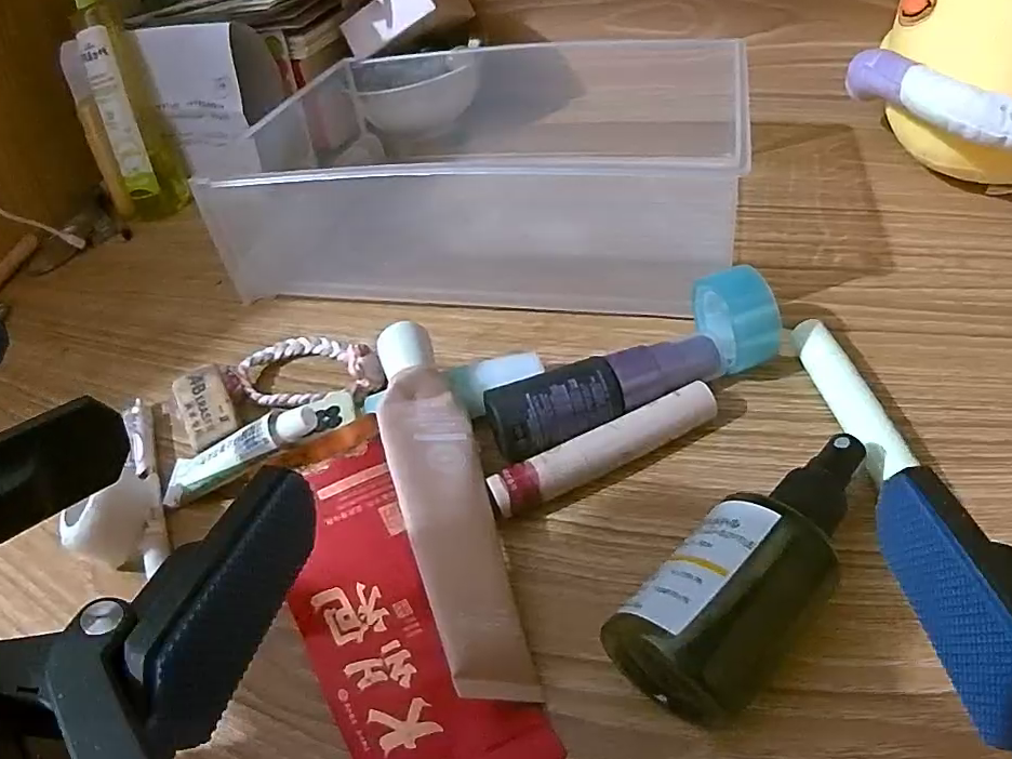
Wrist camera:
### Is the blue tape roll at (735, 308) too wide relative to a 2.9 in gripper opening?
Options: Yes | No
No

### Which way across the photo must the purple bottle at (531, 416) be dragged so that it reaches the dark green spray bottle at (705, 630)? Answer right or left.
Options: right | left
right

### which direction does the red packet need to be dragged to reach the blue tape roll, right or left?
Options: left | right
right

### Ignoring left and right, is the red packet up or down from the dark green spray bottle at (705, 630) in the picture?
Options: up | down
down

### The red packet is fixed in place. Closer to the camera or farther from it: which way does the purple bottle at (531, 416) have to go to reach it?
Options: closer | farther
closer

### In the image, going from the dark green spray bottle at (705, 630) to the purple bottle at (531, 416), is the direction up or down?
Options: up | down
up

